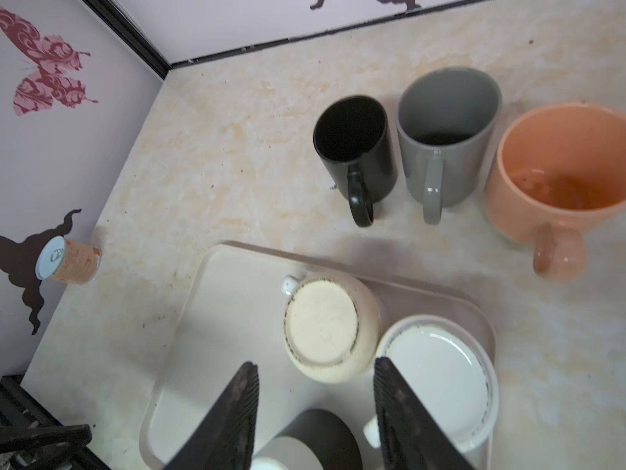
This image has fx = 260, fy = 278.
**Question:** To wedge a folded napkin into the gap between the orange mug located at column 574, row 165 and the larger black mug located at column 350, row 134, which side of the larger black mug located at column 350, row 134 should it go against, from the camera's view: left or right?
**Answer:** Right

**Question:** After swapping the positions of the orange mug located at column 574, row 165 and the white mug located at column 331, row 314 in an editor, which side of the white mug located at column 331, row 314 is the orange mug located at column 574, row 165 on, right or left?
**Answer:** Left

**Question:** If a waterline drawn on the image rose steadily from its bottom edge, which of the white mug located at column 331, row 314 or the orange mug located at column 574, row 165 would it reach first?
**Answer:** The white mug

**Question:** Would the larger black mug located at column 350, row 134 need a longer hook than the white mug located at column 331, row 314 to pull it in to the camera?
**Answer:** Yes

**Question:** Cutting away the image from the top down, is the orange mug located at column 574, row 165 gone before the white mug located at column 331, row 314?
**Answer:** Yes

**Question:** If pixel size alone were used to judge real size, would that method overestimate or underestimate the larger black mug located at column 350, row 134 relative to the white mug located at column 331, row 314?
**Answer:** Underestimate

